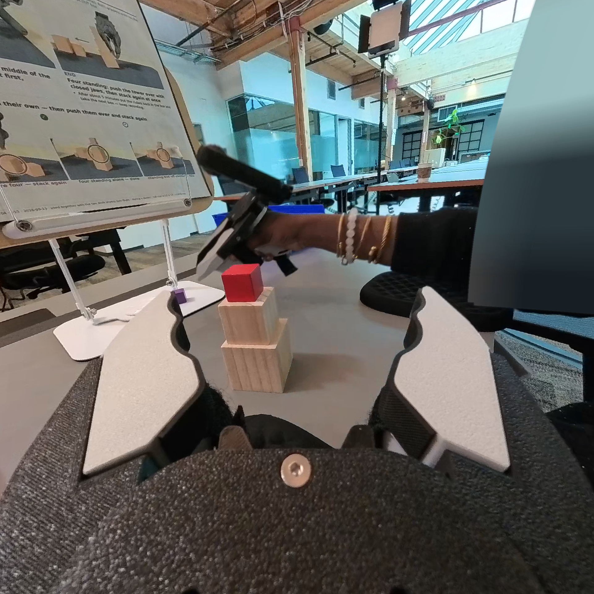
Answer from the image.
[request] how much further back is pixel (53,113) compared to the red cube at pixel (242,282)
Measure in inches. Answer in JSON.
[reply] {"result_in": 3.7}
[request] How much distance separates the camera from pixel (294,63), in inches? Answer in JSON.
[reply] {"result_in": 155.6}
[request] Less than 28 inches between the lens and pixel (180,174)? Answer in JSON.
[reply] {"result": true}
